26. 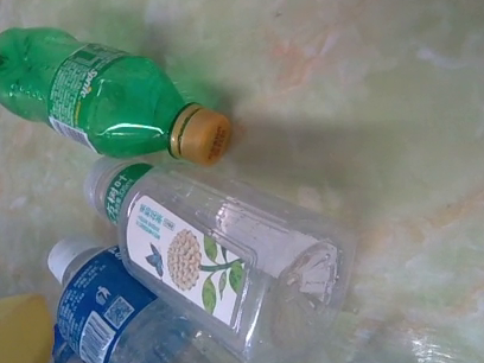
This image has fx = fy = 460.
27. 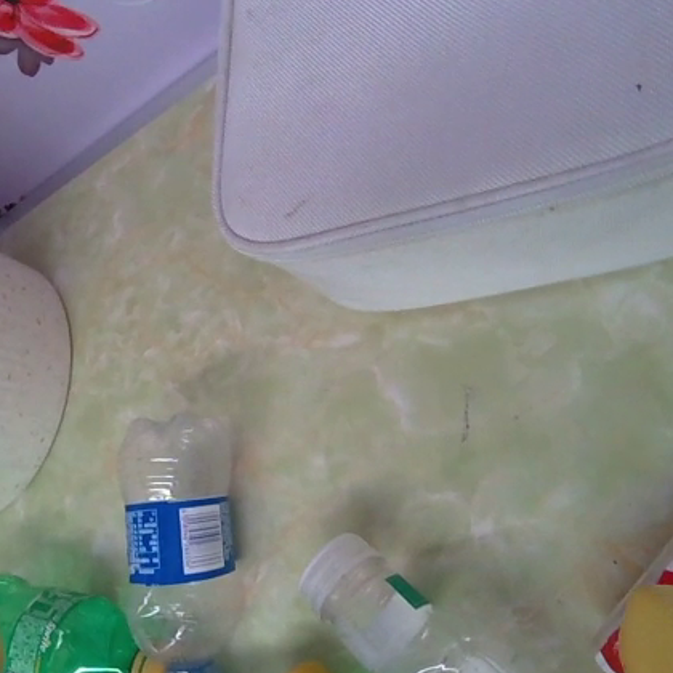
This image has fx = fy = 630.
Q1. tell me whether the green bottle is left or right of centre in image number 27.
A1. left

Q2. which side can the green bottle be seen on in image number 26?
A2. left

